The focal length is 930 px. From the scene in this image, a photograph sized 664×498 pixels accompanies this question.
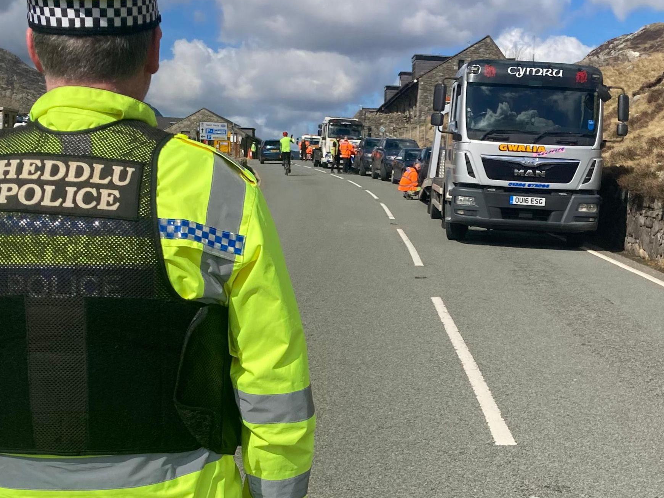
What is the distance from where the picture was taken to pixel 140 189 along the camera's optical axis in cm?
170

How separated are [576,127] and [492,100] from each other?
1.54 metres

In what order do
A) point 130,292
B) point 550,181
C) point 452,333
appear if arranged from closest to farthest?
point 130,292
point 452,333
point 550,181

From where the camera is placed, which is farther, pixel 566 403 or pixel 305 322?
pixel 305 322

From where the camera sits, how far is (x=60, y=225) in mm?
1697

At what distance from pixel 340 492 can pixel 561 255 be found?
36.0ft

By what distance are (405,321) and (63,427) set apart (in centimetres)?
779

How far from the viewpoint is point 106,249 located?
169cm

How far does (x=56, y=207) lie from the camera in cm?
170

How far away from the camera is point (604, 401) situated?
6468mm

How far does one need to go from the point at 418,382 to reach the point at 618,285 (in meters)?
5.63

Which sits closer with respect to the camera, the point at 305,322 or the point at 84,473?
the point at 84,473

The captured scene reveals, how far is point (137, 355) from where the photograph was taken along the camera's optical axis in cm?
172

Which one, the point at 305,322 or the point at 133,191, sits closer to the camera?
the point at 133,191

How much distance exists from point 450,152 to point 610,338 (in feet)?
30.0

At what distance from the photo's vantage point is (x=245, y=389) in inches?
69.5

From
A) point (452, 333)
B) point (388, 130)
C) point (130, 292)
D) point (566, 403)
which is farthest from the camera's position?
point (388, 130)

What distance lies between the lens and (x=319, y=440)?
225 inches

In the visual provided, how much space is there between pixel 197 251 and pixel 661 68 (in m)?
45.9

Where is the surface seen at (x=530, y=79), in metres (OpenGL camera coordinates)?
(3.44, 2.94, -15.95)

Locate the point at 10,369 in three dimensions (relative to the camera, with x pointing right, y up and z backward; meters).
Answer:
(-0.59, -0.22, -1.76)

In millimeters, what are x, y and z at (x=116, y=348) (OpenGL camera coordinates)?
(-388, -181, -1720)

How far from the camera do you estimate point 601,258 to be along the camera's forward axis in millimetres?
14922
